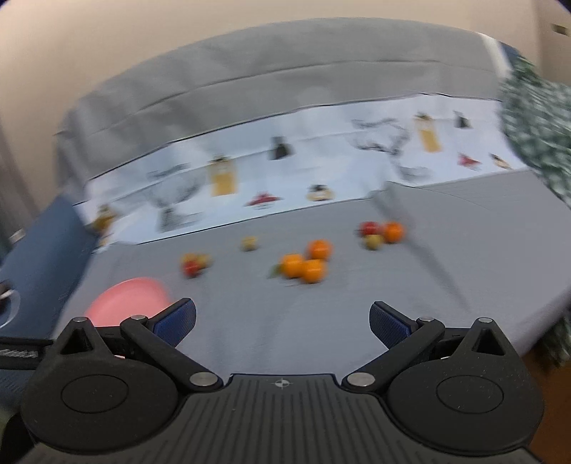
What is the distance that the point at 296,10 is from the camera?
608 mm

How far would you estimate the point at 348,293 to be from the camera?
41.2 cm

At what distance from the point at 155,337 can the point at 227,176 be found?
674mm

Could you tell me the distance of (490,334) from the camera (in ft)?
0.220

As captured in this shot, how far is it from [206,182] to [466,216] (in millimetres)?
662

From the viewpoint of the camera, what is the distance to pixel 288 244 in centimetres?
52.8

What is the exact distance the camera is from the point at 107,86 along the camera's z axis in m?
0.558

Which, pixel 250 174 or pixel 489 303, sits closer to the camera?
pixel 489 303

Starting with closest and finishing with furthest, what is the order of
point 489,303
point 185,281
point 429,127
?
point 489,303
point 185,281
point 429,127

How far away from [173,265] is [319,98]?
578mm

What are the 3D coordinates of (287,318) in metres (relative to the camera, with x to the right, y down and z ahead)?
(0.006, 0.121, 0.393)

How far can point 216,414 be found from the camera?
4.5 cm

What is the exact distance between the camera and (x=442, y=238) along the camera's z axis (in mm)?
455

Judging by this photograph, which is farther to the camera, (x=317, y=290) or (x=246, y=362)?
(x=317, y=290)

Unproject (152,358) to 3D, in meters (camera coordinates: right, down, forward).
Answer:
(-0.037, 0.034, 0.063)

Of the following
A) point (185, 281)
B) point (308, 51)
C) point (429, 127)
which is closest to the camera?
point (185, 281)

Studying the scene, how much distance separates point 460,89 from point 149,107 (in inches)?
39.57

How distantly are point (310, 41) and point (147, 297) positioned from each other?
76.2 centimetres

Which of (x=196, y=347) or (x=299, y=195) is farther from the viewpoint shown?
(x=299, y=195)

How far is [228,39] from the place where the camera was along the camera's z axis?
578mm

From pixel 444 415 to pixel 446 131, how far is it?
0.874 metres

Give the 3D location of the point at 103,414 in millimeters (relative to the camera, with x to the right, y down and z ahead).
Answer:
(-38, 37, 37)

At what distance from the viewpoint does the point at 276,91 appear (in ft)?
2.140
